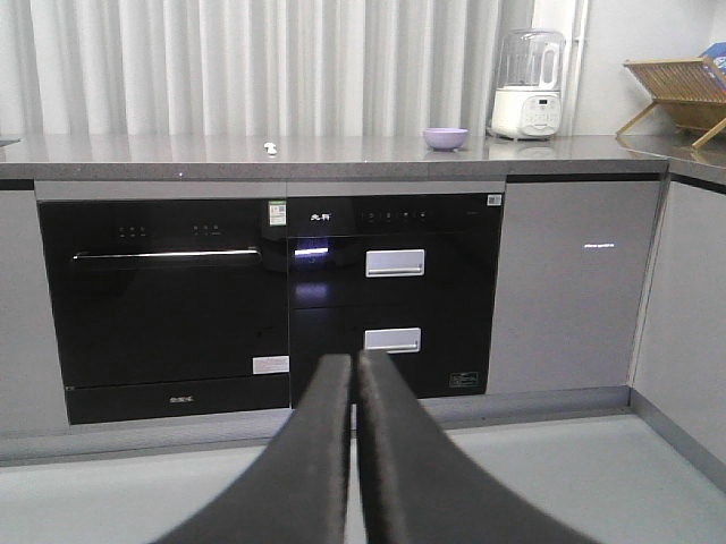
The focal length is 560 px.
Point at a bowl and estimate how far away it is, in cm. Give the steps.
Position in the image: (442, 138)
Edge pixels: (424, 139), (465, 139)
Apparent span = 465 - 424 = 41 px
Actual span ≈ 11.5 cm
Depth = focal length × actual span / apparent span = 560 × 11.5 / 41 = 157.1 cm
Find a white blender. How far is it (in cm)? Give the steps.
Position in the image: (528, 107)
Edge pixels: (496, 79), (559, 88)
Apparent span = √((559 - 496)² + (88 - 79)²) = 64 px
Actual span ≈ 21.8 cm
Depth = focal length × actual span / apparent span = 560 × 21.8 / 64 = 190.8 cm
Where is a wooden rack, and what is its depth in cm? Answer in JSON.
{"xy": [686, 87], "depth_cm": 185.4}
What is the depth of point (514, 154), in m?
1.564
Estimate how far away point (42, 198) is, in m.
1.315
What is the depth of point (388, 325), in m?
1.569
